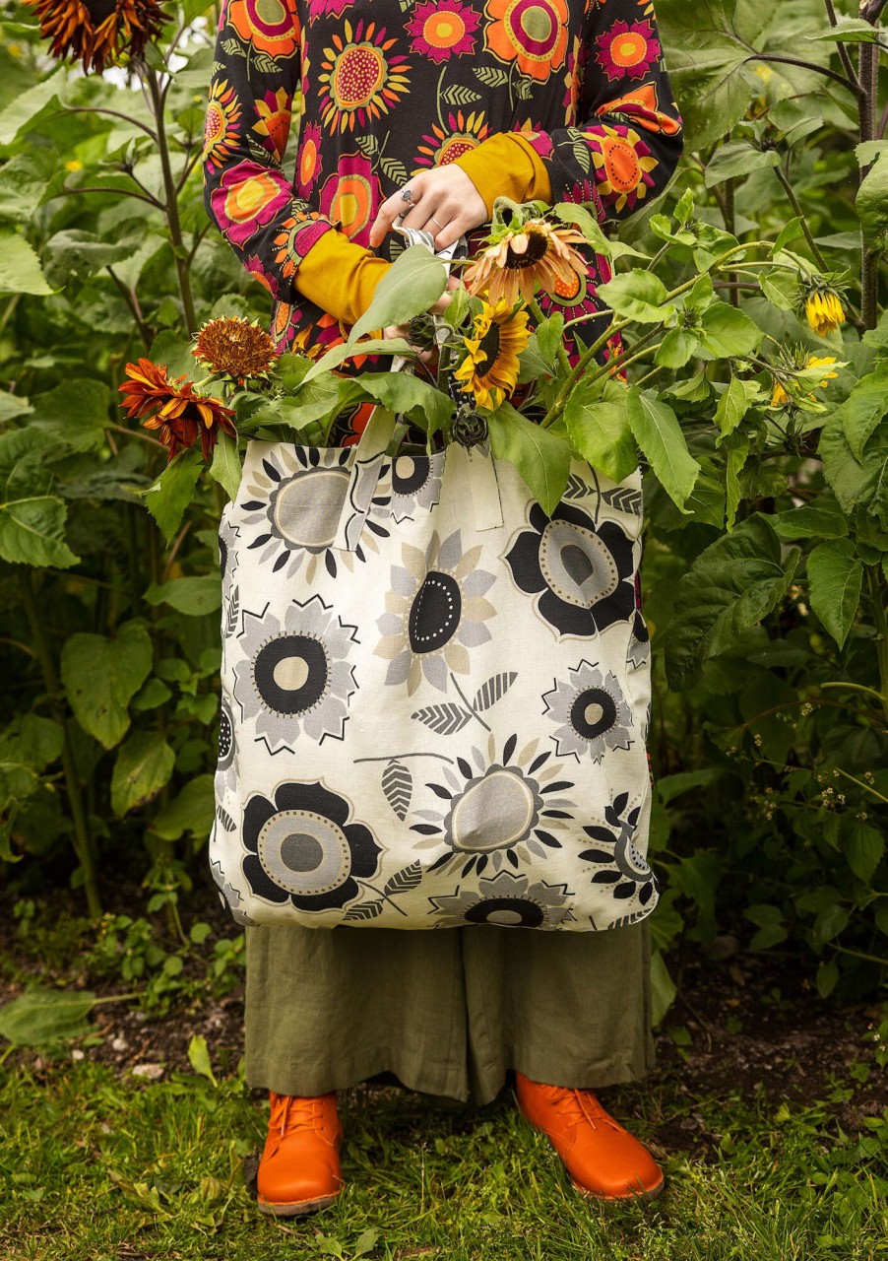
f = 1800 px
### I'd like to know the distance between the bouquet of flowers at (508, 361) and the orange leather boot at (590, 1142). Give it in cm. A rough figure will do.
90 centimeters.

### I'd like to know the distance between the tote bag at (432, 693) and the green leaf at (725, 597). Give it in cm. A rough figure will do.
42 centimeters.

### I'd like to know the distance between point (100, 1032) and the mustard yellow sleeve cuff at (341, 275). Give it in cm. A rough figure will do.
117 centimeters.

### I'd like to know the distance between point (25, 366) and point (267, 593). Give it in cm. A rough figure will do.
99 centimeters.

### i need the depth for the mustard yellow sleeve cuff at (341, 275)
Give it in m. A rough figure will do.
1.76 meters.

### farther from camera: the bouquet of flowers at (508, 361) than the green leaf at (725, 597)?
No.

